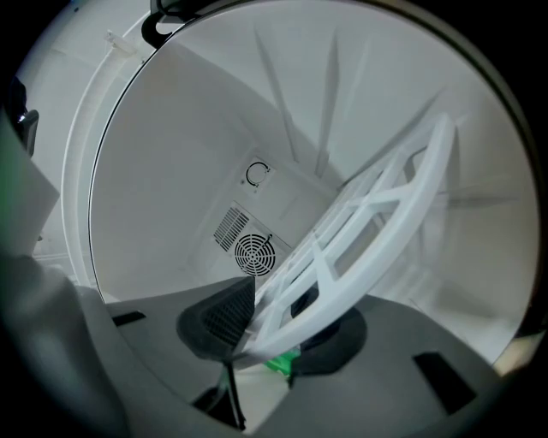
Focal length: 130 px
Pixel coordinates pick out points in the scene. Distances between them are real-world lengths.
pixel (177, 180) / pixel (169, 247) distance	14.6 cm
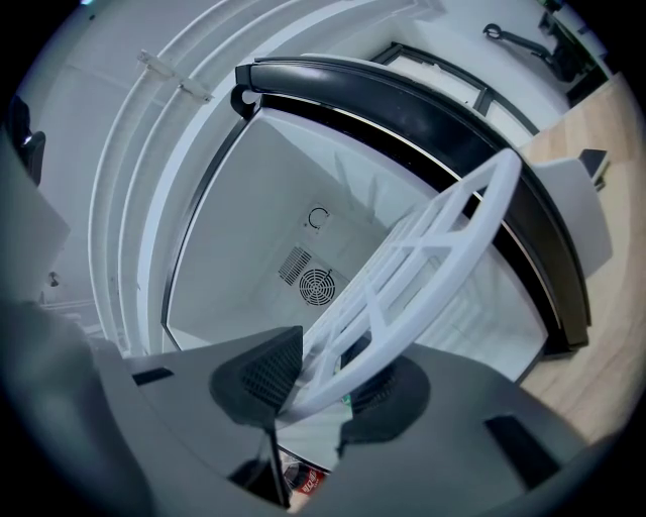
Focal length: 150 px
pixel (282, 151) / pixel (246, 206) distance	9.0 cm
